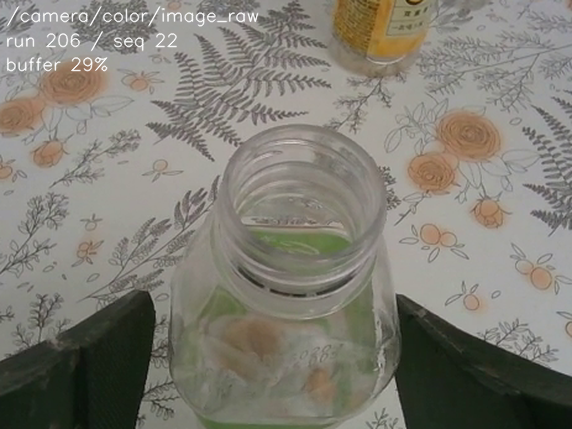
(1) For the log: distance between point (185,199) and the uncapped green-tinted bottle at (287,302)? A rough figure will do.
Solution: Roughly 18 centimeters.
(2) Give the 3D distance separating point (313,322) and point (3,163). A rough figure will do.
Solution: Approximately 24 centimeters.
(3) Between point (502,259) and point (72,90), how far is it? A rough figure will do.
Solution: Roughly 27 centimeters.
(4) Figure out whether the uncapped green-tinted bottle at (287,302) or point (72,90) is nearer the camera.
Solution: The uncapped green-tinted bottle at (287,302), I think.
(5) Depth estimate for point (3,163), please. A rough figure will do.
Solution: Point (3,163) sits about 27 centimeters away.
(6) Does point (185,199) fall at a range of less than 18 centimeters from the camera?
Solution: no
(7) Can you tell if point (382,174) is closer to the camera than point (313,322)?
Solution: no
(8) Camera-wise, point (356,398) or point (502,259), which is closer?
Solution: Point (356,398) is nearer.
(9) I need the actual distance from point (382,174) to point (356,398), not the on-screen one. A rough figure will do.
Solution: My estimate is 19 centimeters.
